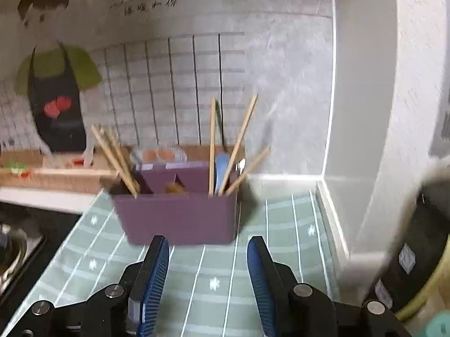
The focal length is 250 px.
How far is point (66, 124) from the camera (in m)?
0.479
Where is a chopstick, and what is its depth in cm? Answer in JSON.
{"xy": [233, 188], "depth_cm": 35.1}
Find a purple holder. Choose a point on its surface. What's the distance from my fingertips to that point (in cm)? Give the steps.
Where the fingertips would meet: pixel (210, 246), depth ≈ 12.9 cm
Purple holder: pixel (196, 217), depth ≈ 36.4 cm
Ahead = object depth - fingertip depth = 36.4 - 12.9 = 23.5 cm
Right of the fingertips ≈ -1.8 cm
Down from the fingertips ≈ 2.3 cm
Total distance = √(ahead² + right² + down²) = √(23.5² + (-1.8)² + 2.3²) = 23.7 cm
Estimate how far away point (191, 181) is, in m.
0.416
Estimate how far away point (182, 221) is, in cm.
36.8
